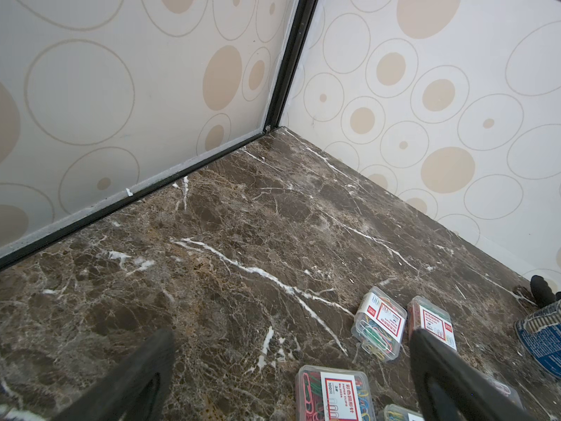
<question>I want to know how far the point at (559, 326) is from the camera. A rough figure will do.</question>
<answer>~13 inches</answer>
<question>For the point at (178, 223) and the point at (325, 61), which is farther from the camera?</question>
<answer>the point at (325, 61)</answer>
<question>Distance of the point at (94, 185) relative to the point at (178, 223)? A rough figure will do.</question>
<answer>~5 inches</answer>
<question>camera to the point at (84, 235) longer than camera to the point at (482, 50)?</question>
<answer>no</answer>
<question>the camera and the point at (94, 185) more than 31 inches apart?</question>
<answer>no</answer>
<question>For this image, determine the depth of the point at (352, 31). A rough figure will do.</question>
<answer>~20 inches</answer>
